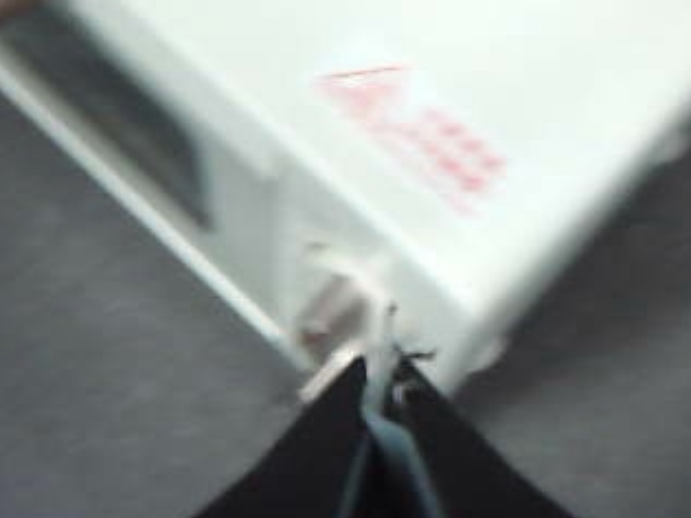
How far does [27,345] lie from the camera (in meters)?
0.408

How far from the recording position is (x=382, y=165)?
0.225m

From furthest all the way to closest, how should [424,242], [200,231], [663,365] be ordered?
1. [663,365]
2. [200,231]
3. [424,242]

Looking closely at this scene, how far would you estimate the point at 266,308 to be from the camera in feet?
1.194

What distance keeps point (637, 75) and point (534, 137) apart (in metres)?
0.032

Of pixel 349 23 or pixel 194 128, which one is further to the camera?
pixel 194 128

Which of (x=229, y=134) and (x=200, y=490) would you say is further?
(x=200, y=490)

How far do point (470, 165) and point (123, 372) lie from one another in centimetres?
22.6

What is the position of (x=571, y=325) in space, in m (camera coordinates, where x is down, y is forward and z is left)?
(0.029, 0.423, -0.097)

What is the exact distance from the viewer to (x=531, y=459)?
0.404 meters

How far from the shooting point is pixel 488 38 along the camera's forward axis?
23.8 centimetres

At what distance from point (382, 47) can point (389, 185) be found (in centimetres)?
3.6

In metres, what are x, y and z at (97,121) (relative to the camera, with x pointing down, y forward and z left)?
(-0.047, 0.342, 0.085)

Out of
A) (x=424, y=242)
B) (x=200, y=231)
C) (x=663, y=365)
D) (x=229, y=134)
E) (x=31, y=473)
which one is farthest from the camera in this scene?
(x=663, y=365)

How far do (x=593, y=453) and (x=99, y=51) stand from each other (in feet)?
0.833

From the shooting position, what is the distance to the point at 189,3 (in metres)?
0.235

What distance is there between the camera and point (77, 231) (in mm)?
425

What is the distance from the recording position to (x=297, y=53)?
233 mm

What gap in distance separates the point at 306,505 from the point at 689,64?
188 mm

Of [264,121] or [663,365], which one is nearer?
[264,121]

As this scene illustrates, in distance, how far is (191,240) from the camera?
37.6 centimetres

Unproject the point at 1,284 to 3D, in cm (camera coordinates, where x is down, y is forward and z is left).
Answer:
(1.0, 41.5, 14.1)
